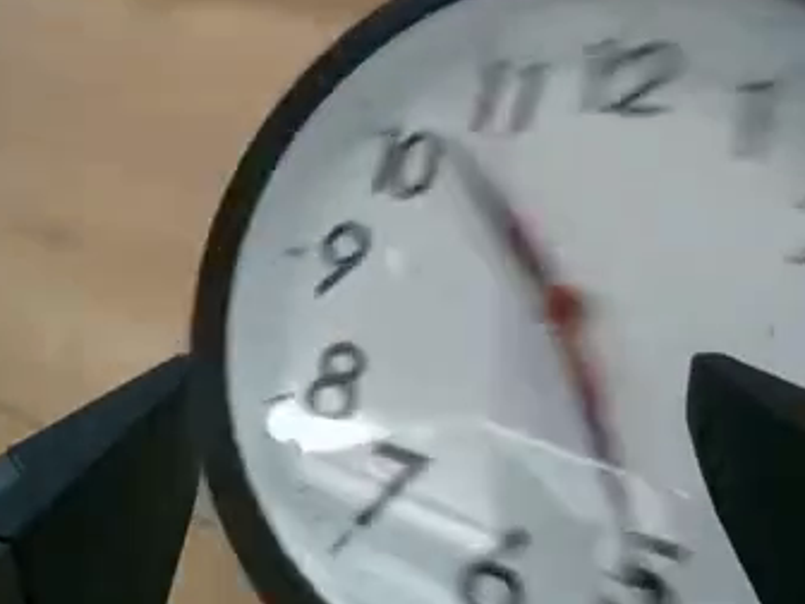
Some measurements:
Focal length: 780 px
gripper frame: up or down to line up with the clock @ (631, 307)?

down

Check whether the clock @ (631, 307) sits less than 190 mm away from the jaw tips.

yep

